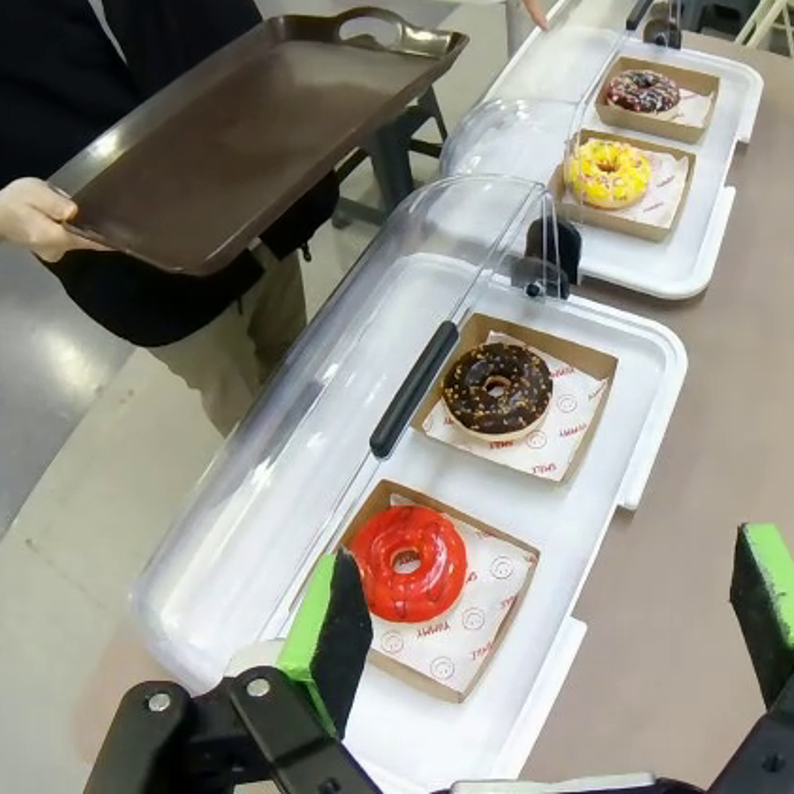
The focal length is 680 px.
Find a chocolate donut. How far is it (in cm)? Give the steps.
Pixel: (498, 387)
Edges: (462, 426), (534, 354)
Size in pixels = √((534 - 462)² + (426 - 354)²) = 102 px
Actual size ≈ 9.3 cm
Depth = focal length × actual size / size in pixels = 680 × 9.3 / 102 = 62.0 cm
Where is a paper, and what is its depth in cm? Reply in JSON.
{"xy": [545, 453], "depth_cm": 56.8}
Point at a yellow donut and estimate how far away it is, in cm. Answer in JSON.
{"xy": [608, 172], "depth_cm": 77.0}
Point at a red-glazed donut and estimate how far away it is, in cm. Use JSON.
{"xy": [406, 530], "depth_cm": 51.6}
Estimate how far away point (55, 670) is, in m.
1.27
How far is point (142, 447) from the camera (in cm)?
163.4
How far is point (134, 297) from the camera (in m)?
0.68
